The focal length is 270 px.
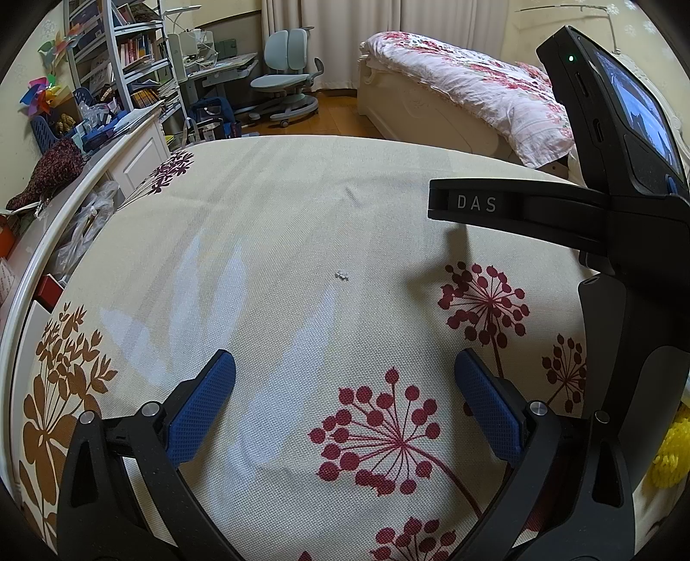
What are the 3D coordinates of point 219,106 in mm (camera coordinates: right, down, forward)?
(-811, -1105, 1302)

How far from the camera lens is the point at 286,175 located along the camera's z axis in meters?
0.196

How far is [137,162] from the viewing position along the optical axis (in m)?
0.636

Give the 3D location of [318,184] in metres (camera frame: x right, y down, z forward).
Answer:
(-0.020, -0.070, 0.187)

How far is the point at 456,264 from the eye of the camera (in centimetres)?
14.1

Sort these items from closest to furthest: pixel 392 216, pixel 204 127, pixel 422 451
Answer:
1. pixel 422 451
2. pixel 392 216
3. pixel 204 127

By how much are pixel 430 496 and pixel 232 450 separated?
81mm

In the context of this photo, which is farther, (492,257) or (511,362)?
(492,257)

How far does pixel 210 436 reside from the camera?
88 millimetres

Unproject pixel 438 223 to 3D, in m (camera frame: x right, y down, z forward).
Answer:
(0.059, -0.036, 0.162)

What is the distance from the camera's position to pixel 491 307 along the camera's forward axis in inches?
4.90

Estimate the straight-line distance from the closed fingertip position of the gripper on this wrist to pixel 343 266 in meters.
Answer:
0.043

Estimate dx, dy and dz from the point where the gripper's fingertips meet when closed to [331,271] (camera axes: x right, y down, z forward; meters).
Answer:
(-0.007, -0.039, 0.009)

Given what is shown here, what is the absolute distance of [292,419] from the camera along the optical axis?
0.095 meters

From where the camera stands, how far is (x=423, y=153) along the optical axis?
0.715ft

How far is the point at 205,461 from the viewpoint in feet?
0.265

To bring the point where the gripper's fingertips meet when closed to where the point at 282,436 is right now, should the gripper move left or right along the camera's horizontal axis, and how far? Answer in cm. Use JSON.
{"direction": "left", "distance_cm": 2.5}

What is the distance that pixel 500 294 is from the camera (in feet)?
0.425

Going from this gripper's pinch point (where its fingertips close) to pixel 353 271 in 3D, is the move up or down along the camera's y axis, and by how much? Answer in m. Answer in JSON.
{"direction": "up", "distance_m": 0.039}

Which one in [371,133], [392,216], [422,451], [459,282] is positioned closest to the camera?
[422,451]

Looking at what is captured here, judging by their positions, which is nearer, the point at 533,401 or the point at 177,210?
the point at 533,401

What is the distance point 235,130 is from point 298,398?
183.5 centimetres

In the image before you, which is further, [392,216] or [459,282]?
[392,216]

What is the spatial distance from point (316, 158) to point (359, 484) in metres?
0.227

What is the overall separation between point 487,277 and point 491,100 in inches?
25.66

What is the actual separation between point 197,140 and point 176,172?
1.242m

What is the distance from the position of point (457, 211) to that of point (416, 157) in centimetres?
13.6
